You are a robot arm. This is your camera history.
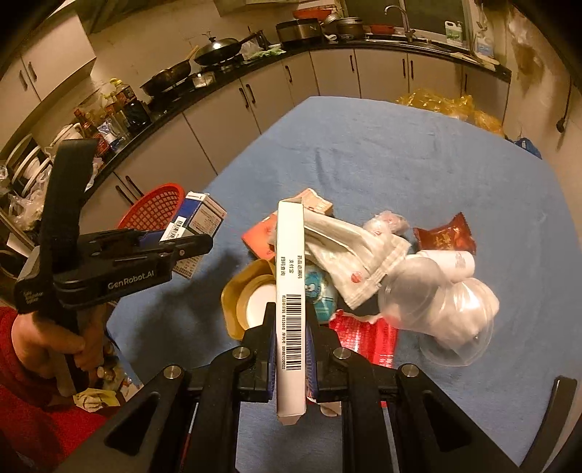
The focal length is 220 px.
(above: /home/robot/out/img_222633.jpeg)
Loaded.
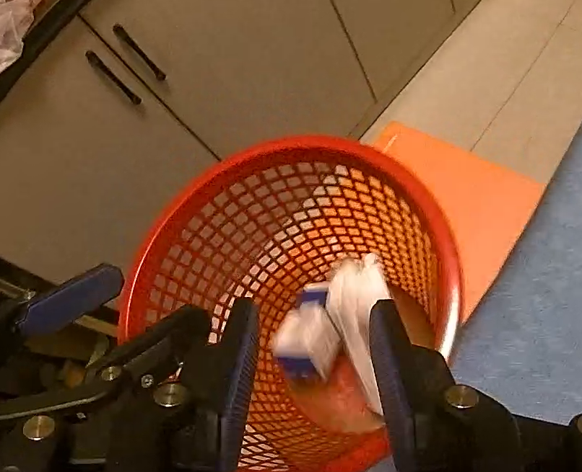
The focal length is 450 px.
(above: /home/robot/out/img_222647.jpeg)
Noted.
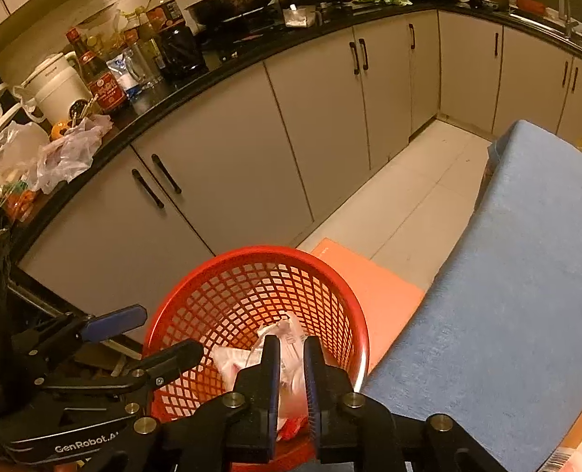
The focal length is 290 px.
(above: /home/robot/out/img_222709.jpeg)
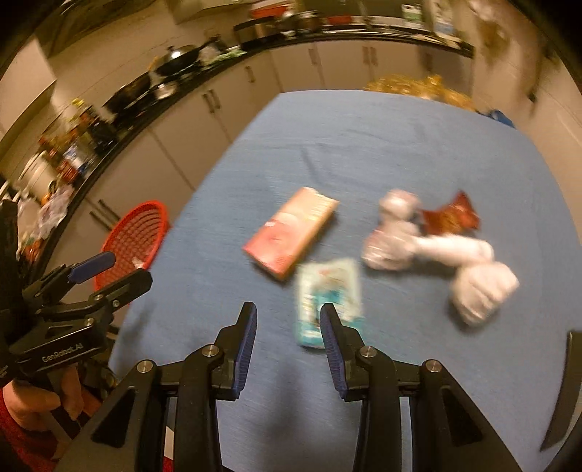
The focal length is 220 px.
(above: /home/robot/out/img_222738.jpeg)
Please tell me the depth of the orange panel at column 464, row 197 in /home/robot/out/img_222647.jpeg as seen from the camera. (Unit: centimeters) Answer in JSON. {"value_cm": 40.3}
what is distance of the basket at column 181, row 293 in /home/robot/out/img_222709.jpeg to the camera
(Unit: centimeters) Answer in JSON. {"value_cm": 27.3}
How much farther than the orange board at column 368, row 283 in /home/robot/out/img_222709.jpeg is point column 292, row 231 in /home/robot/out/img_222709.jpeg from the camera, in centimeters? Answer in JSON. {"value_cm": 68.0}
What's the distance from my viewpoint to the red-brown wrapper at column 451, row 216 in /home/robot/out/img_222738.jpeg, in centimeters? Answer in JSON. {"value_cm": 18.0}
